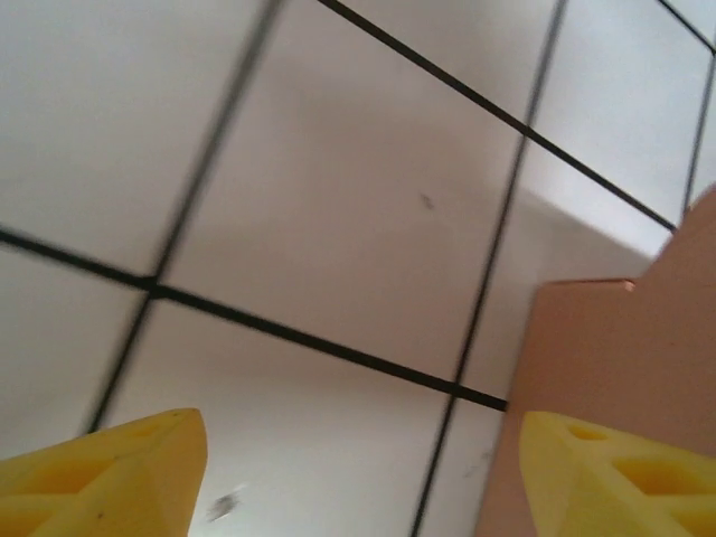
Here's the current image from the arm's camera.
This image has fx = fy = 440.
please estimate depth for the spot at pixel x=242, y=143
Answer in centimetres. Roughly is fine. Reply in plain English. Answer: 12 centimetres from the camera.
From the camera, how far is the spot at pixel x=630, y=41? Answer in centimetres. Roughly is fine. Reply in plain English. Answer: Roughly 19 centimetres from the viewpoint.
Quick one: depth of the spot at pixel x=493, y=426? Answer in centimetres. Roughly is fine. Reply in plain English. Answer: 15 centimetres from the camera.
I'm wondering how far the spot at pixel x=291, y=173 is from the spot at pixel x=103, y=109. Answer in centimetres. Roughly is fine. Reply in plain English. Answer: Estimated: 5 centimetres.
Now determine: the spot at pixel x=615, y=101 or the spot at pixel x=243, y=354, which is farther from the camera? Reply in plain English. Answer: The spot at pixel x=615, y=101 is deeper.
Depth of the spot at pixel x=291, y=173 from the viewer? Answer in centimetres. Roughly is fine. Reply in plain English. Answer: Roughly 13 centimetres from the viewpoint.
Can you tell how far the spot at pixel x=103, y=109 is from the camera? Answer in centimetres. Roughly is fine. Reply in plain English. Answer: 11 centimetres from the camera.
